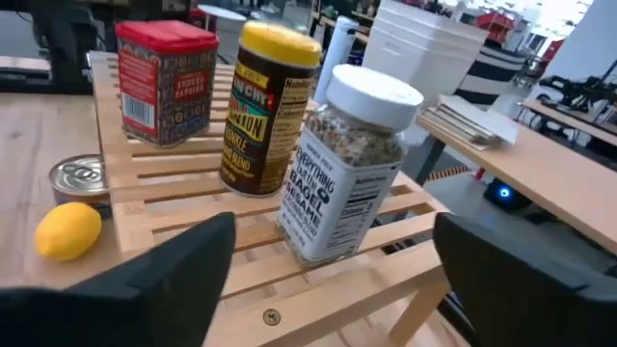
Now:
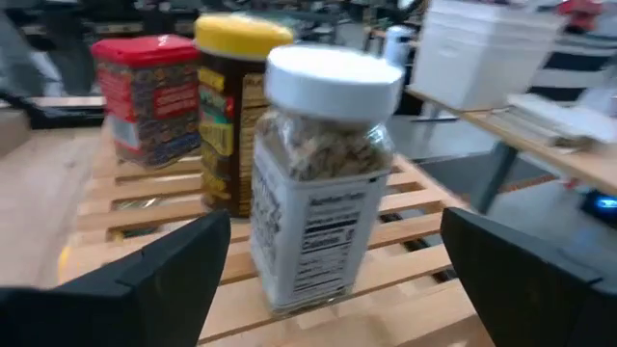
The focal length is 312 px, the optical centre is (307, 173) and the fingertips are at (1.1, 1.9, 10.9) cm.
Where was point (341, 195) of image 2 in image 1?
[374, 177]
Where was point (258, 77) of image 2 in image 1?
[295, 79]
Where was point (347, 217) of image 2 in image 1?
[372, 193]
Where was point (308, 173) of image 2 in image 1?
[360, 160]
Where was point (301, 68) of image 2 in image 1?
[358, 86]
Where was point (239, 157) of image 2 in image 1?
[269, 143]
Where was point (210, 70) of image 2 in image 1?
[256, 70]
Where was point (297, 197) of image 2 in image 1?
[348, 177]
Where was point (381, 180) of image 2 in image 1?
[397, 168]
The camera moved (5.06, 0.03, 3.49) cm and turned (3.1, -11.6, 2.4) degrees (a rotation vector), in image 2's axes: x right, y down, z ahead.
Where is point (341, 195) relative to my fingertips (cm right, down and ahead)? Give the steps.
Match in image 1: (374, 177)
Lens distortion: small
With the camera's turn undone = (374, 177) rotated by (-3.1, 11.6, -2.4) degrees = (445, 190)
Shift in x = 445 − 341 = 104 px
Pixels from centre = 445 − 307 = 138 px
Depth = (focal length × move right − pixels from centre × move ahead) / shift = (312 × 5.06 − 138 × 3.49) / 104 = (1578.72 − 481.62) / 104 = 1097.1 / 104 = 10.5 cm
Right of the camera = (x − centre x) × depth / focal length = (341 − 307) × 10.5 / 312 = 1.1 cm
Down from the camera = (y − centre y) × depth / focal length = (195 − 173) × 10.5 / 312 = 0.7 cm
Offset = (right, down, depth) − fingertips = (1.1, 0.7, 10.5) − (1.1, 1.9, 10.9) = (0.0, -1.2, -0.4) cm
Is that point where the fingertips would close? maybe
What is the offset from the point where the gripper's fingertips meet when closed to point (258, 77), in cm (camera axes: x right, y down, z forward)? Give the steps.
Match in image 1: (295, 79)
Lens distortion: small
With the camera's turn undone = (295, 79) rotated by (-3.1, 11.6, -2.4) degrees = (355, 95)
Shift in x = 355 − 258 = 97 px
Pixels from centre = 355 − 307 = 48 px
Depth = (focal length × move right − pixels from centre × move ahead) / shift = (312 × 5.06 − 48 × 3.49) / 97 = (1578.72 − 167.52) / 97 = 1411.2 / 97 = 14.5 cm
Right of the camera = (x − centre x) × depth / focal length = (258 − 307) × 14.5 / 312 = -2.3 cm
Down from the camera = (y − centre y) × depth / focal length = (77 − 173) × 14.5 / 312 = -4.5 cm
Offset = (right, down, depth) − fingertips = (-2.3, -4.5, 14.5) − (1.1, 1.9, 10.9) = (-3.4, -6.4, 3.6) cm
Is that point where the fingertips would close? no
